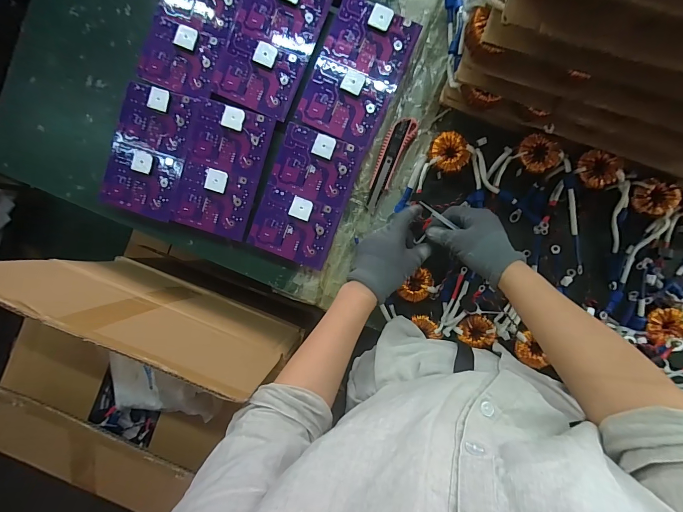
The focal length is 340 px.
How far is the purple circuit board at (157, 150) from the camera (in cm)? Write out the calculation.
Edges: (165, 89), (133, 212)
Actual span across the view ~ 20.4 cm
Apparent span = sqrt((165 - 133)**2 + (212 - 89)**2) = 127 px
Distance from the camera = focal length * actual span / apparent span = 340 * 20.4 / 127 = 54.6 cm
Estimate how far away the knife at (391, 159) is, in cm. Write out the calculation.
Edges: (415, 119), (366, 208)
Actual span across the view ~ 16.0 cm
Apparent span = sqrt((415 - 366)**2 + (208 - 119)**2) = 102 px
Distance from the camera = focal length * actual span / apparent span = 340 * 16.0 / 102 = 53.3 cm
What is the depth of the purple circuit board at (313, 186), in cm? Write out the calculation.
Edges: (327, 135), (283, 258)
Actual span across the view ~ 20.1 cm
Apparent span = sqrt((327 - 283)**2 + (258 - 135)**2) = 131 px
Distance from the camera = focal length * actual span / apparent span = 340 * 20.1 / 131 = 52.2 cm
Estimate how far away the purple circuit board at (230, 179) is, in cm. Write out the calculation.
Edges: (239, 108), (204, 231)
Actual span across the view ~ 20.2 cm
Apparent span = sqrt((239 - 204)**2 + (231 - 108)**2) = 128 px
Distance from the camera = focal length * actual span / apparent span = 340 * 20.2 / 128 = 53.7 cm
